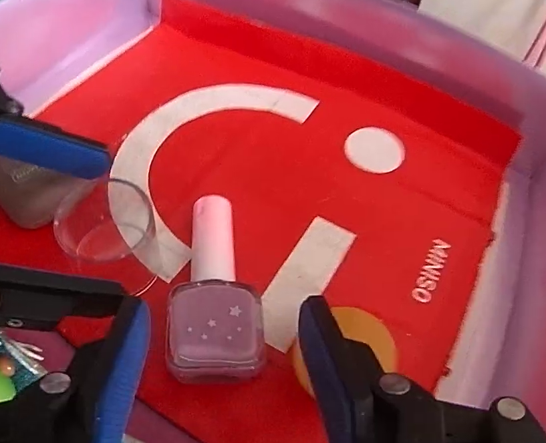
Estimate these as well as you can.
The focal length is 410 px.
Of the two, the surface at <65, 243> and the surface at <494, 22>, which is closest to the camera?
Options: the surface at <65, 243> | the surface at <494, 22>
the surface at <65, 243>
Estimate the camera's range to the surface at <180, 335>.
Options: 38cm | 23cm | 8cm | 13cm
13cm
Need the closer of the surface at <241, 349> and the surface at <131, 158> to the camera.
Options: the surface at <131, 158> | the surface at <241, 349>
the surface at <241, 349>
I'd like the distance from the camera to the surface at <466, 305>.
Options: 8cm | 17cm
17cm
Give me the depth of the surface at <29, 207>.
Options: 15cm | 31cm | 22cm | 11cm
15cm
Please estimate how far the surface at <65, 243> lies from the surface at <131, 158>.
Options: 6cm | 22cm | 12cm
6cm
